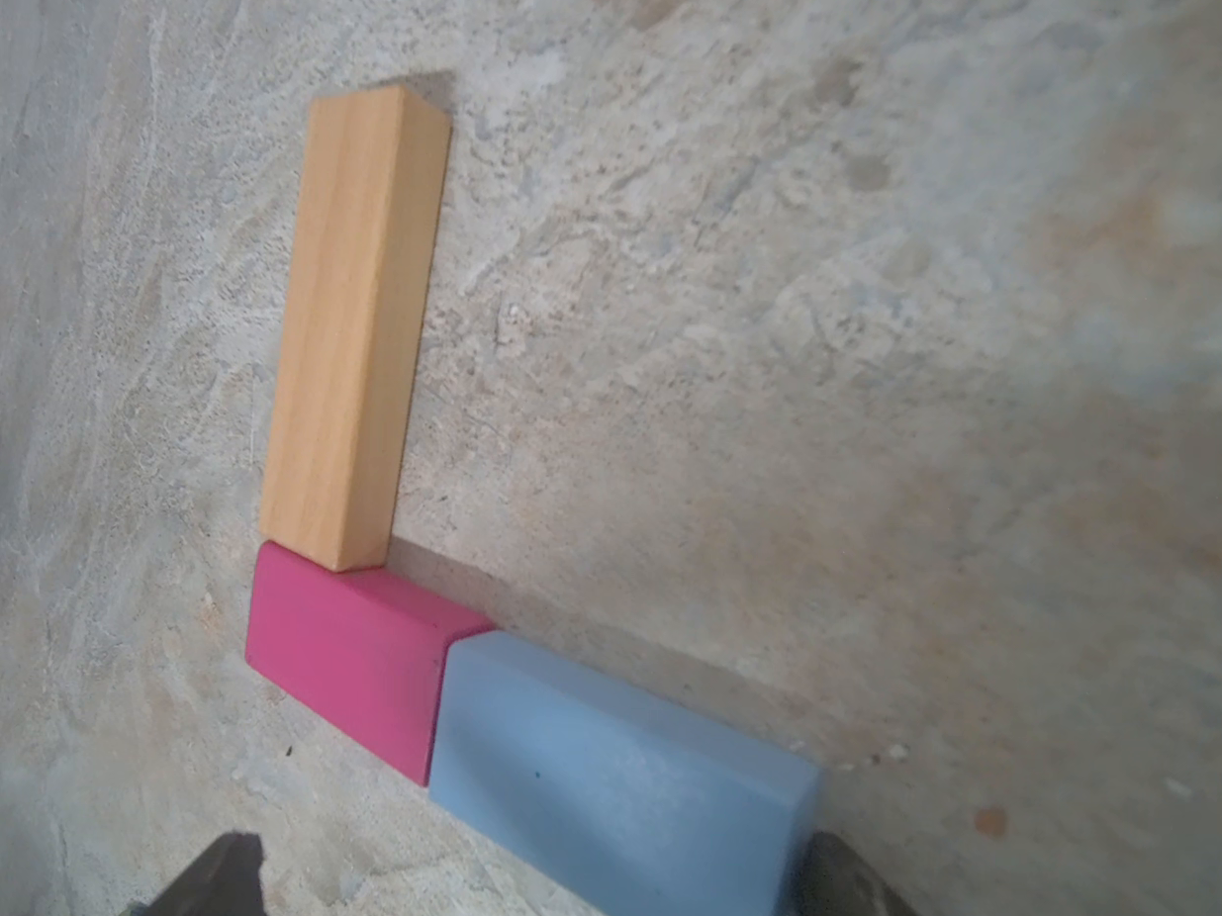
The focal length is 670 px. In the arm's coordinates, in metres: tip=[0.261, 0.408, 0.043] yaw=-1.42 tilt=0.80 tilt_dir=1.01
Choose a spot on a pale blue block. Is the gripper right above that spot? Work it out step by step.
Pale blue block: at (619, 798)
Where the gripper would land: (570, 831)
Offset right in the picture ≈ 0.008 m
Offset up in the picture ≈ 0.007 m
Picture right, in the arm's axes = (cos(yaw), sin(yaw)) = (cos(-1.42), sin(-1.42)) = (0.150, -0.989)
Picture up, in the arm's axes = (-sin(yaw), cos(yaw)) = (0.989, 0.150)
Move = offset right × picture right + offset up × picture up = 0.008 × (0.150, -0.989) + 0.007 × (0.989, 0.150) = (0.008, -0.007) m
New position = tip + move = (0.261, 0.408) + (0.008, -0.007) = (0.269, 0.401) m
Length of the move = √(0.008² + (-0.007)²) = 0.011 m
Lined up (within 0.02 m)? 0.011 < 0.02, so yes
